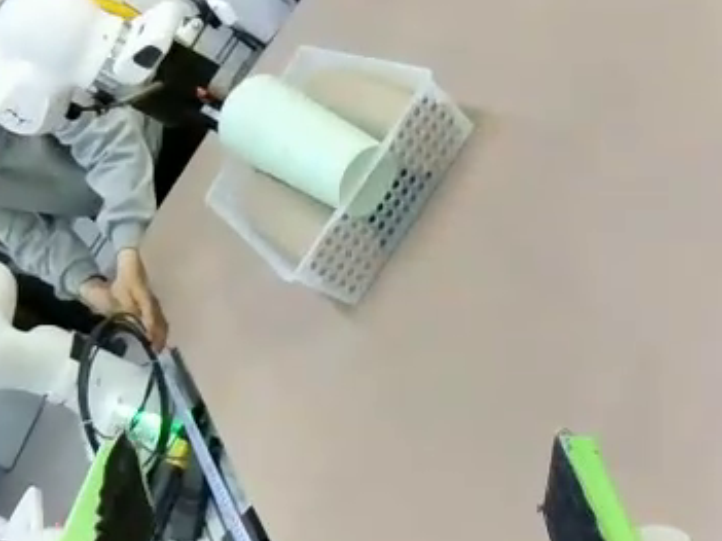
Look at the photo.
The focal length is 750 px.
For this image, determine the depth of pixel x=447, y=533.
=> 45.1 centimetres
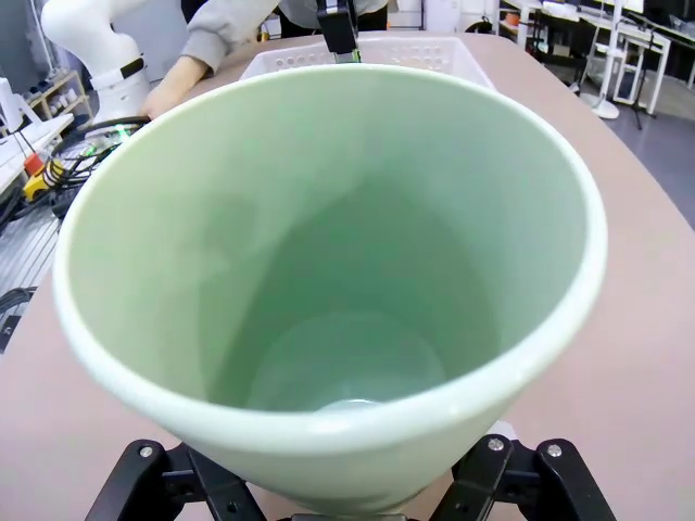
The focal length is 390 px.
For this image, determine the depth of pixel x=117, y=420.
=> 19.2 centimetres
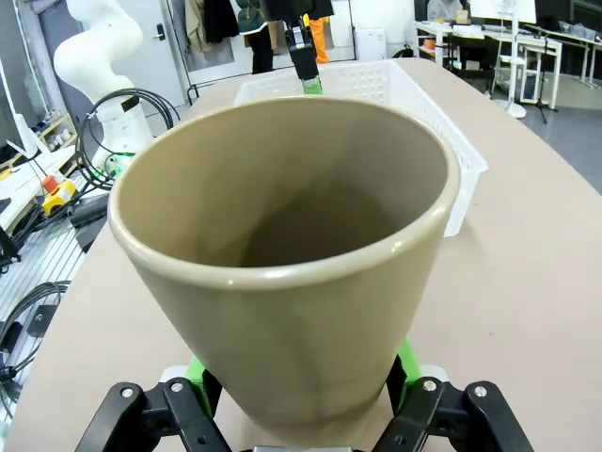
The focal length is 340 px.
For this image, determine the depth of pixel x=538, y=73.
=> 237.7 centimetres
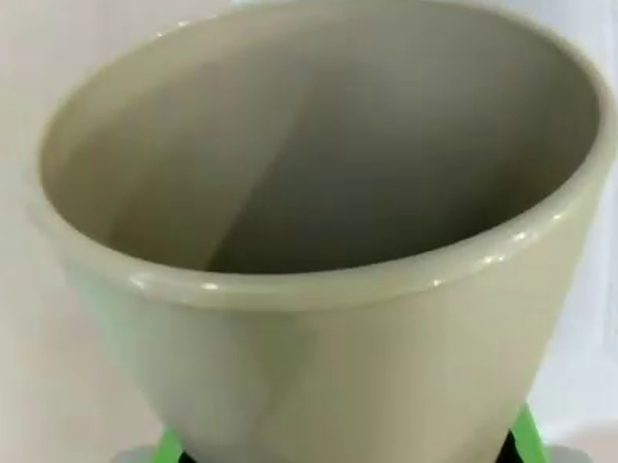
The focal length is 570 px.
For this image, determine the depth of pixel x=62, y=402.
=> 31.0 centimetres
